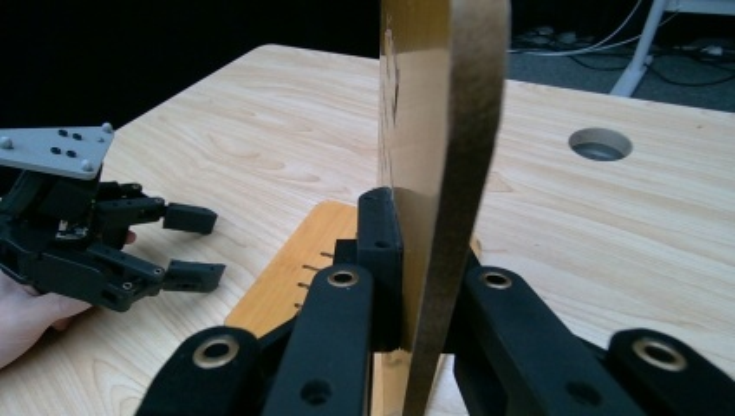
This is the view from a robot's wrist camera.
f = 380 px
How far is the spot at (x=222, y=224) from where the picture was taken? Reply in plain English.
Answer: Maybe 0.343 m.
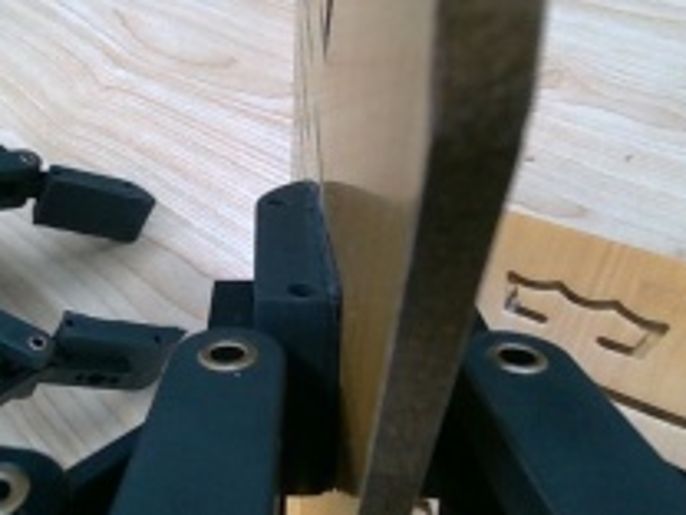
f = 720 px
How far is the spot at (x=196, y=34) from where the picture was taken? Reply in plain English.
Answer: Maybe 0.354 m.
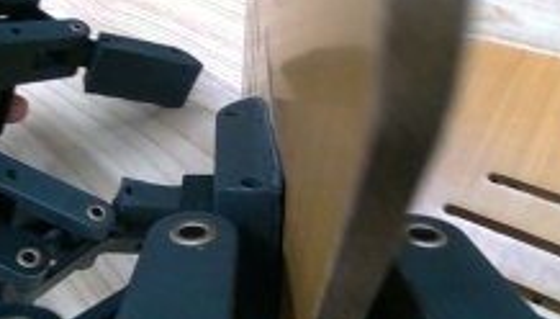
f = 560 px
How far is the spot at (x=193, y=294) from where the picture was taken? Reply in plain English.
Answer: Maybe 0.062 m.
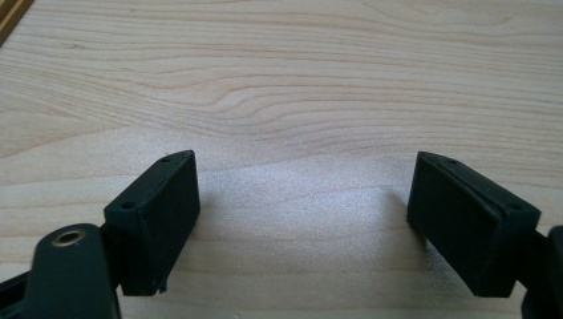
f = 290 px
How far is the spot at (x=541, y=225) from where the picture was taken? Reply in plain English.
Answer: Maybe 0.102 m.
